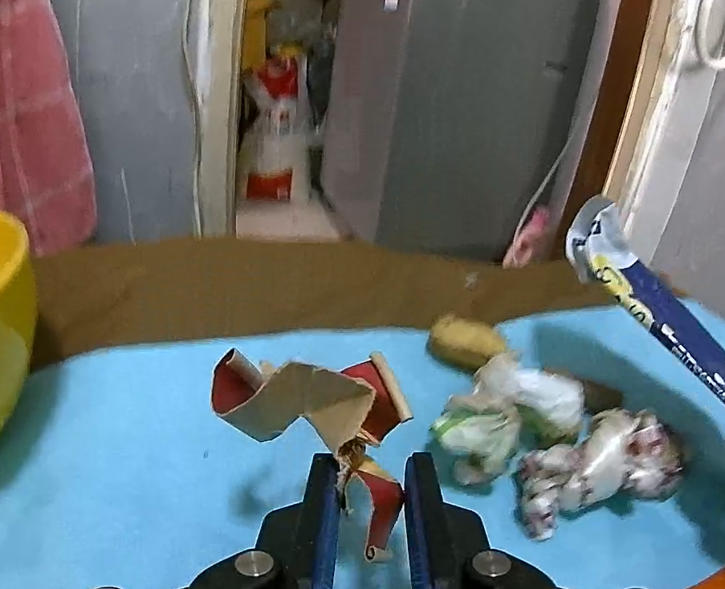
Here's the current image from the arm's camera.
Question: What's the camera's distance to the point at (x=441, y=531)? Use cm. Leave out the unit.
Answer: 8.4

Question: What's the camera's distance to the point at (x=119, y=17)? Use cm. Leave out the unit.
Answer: 47.6

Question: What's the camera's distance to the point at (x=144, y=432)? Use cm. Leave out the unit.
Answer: 15.5

